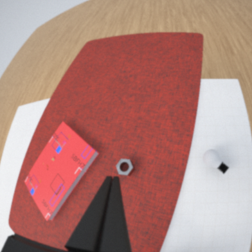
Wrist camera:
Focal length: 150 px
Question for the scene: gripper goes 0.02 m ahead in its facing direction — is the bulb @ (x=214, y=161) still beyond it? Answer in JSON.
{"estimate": true}

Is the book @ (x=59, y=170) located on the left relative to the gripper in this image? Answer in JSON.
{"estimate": true}

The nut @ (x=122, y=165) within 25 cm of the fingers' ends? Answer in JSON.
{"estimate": true}

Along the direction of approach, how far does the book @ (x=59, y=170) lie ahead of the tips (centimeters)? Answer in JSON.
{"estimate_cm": 11.2}

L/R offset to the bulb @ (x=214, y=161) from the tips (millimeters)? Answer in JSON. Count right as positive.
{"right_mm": 131}

